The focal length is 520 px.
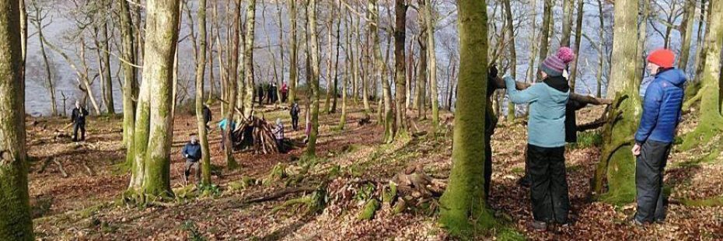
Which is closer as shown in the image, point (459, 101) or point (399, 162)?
point (459, 101)

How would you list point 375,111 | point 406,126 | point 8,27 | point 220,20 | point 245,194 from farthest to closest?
point 220,20 > point 375,111 > point 406,126 > point 245,194 > point 8,27

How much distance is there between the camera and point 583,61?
48.9m

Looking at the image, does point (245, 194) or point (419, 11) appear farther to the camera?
point (419, 11)

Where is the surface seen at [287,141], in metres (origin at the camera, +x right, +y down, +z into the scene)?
(-2.63, 0.76, 18.31)

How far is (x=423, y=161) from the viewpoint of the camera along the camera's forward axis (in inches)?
429

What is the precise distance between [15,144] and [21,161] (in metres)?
0.15

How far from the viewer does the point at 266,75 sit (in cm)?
5862

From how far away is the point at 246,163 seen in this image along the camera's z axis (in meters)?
15.3

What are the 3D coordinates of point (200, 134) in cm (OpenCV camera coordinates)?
(-336, 30, 1080)

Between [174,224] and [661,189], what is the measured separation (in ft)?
18.8

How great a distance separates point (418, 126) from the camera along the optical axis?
64.7 ft

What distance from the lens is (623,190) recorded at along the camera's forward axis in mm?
5230

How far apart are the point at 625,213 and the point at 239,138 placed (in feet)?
46.1

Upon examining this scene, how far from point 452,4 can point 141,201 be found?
67.5ft

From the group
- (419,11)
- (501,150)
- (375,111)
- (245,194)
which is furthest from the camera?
(375,111)

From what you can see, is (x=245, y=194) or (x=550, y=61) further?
(x=245, y=194)

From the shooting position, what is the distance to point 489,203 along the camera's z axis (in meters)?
5.47

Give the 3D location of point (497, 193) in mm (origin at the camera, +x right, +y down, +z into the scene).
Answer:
(1571, 851, 5977)

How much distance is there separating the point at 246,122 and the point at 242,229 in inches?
442

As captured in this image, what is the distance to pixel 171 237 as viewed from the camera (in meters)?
6.17

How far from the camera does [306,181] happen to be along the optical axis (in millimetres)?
8680

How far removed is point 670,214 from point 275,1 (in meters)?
30.1
